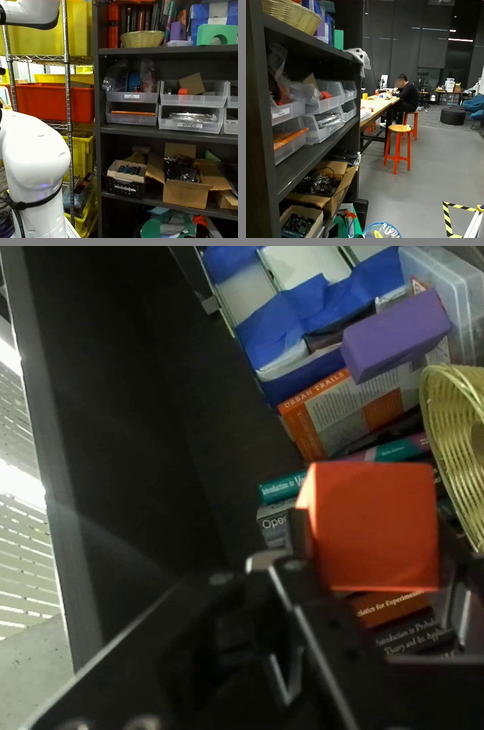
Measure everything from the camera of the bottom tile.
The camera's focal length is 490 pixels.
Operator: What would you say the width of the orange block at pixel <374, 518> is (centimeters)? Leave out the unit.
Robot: 4.0
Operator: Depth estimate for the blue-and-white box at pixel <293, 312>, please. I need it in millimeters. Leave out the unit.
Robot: 474
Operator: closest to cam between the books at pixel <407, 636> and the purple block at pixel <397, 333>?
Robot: purple block
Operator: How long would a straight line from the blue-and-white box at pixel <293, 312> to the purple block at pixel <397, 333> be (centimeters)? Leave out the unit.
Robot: 12.8
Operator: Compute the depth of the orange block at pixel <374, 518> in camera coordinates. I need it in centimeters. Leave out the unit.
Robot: 14.8
